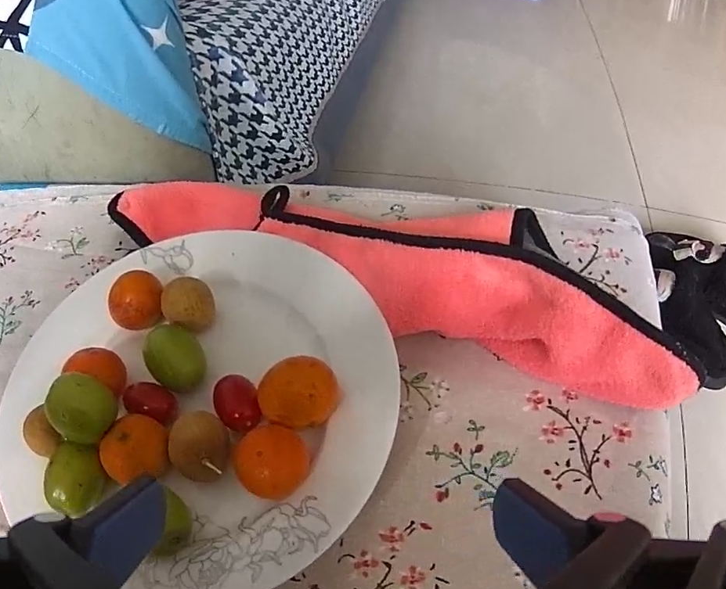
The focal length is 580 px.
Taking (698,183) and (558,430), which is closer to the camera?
(558,430)

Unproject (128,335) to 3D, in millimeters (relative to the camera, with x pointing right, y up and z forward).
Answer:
(-124, -20, 291)

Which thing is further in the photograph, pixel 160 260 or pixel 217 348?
pixel 160 260

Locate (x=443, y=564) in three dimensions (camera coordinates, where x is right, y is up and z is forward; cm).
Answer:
(3.4, -10.7, 21.5)

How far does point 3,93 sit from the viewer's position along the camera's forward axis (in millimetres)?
363

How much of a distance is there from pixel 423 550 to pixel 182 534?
0.097 m

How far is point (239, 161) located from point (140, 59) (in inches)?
6.69

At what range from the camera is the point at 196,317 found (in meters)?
0.273

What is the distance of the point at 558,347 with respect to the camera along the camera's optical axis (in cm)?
24.8

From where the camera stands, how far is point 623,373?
0.242m

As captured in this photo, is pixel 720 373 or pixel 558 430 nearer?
pixel 558 430

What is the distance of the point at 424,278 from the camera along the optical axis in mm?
264

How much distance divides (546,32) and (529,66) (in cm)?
22.4

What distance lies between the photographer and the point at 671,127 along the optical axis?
1.010 metres

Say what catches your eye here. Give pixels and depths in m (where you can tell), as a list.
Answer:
- green fruit (174, 523)
- blue cover (23, 1): 0.304 m
- white plate (328, 324): 0.276 m

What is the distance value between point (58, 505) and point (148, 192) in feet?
0.657

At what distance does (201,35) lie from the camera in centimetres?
42.1

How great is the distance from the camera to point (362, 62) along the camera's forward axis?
975 millimetres
